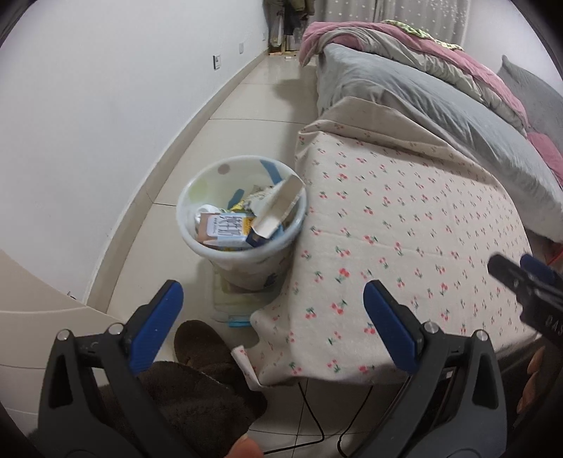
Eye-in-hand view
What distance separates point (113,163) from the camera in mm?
The camera sees point (113,163) at a depth of 477 millimeters.

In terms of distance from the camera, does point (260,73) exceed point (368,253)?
Yes.

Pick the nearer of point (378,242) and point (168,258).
Of point (378,242) and point (168,258), nearest the camera position is point (378,242).

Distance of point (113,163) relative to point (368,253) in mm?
Point (113,163) lies at a distance from point (368,253) of about 645 millimeters.

